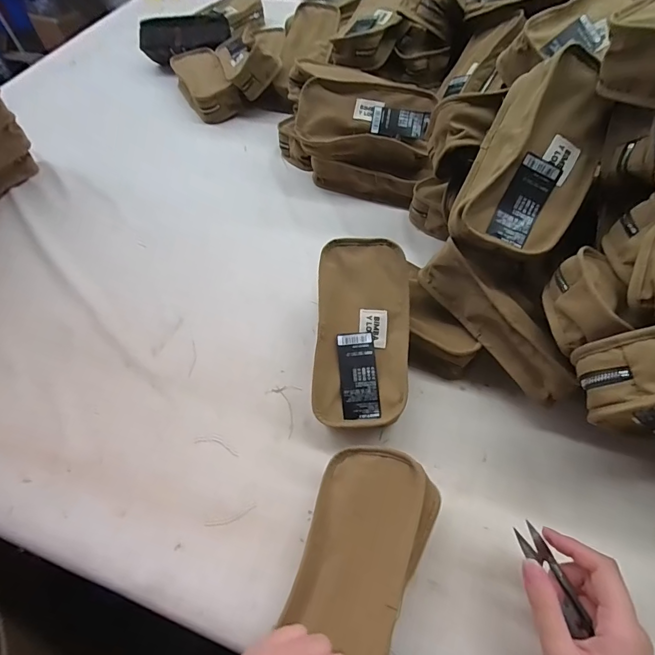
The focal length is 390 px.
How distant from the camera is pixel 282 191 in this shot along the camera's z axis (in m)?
0.62

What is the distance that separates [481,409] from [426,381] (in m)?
0.06

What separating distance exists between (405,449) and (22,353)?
0.47 meters

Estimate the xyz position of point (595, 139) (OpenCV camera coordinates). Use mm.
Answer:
(244, -171, 359)

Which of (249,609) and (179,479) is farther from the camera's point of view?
(179,479)

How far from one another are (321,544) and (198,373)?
24.0cm

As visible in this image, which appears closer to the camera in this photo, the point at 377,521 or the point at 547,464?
the point at 377,521

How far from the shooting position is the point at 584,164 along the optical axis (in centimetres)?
35.7

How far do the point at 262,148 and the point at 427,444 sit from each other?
564 mm

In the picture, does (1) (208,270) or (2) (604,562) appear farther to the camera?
(1) (208,270)

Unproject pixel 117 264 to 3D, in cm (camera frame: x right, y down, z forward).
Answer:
(-28.7, -8.6, 53.9)

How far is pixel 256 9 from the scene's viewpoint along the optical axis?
3.005 ft

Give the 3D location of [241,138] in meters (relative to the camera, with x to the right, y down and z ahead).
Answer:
(-0.155, -0.338, 0.707)

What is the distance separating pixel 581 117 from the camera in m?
0.35

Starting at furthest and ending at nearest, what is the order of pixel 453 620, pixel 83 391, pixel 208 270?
1. pixel 208 270
2. pixel 83 391
3. pixel 453 620

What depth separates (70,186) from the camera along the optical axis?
630mm

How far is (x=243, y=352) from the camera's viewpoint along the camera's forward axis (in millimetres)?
469

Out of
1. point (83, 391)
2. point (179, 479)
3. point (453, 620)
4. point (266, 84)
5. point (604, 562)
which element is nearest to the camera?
point (604, 562)

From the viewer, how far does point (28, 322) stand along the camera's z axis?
0.51 meters

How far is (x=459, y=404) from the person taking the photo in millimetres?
416

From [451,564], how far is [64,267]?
1.884 feet

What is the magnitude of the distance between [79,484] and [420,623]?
13.37 inches

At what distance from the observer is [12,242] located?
569 mm
